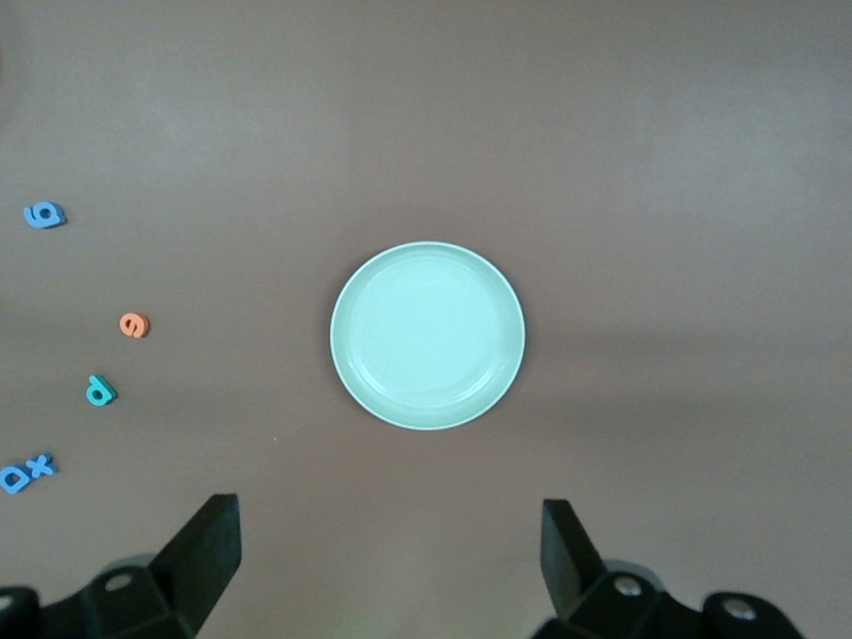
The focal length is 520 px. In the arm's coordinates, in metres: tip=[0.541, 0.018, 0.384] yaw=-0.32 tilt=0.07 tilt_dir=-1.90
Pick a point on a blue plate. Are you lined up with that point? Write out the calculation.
Blue plate: at (427, 320)
Where the gripper would land: (415, 312)
Offset right in the image ≈ 0.014 m
Offset up in the image ≈ -0.009 m
Image right, in the arm's axes = (cos(yaw), sin(yaw)) = (cos(-0.32), sin(-0.32)) = (0.949, -0.315)
Image up, in the arm's axes = (-sin(yaw), cos(yaw)) = (0.315, 0.949)
Move = offset right * image right + offset up * image up = 0.014 * (0.949, -0.315) + (-0.009) * (0.315, 0.949) = (0.010, -0.013) m
Goal = tip + move = (0.541, 0.018) + (0.010, -0.013) = (0.551, 0.005) m
Length of the move = sqrt(0.010^2 + (-0.013)^2) = 0.016 m
Lined up (within 0.02 m)? 0.016 < 0.02, so yes
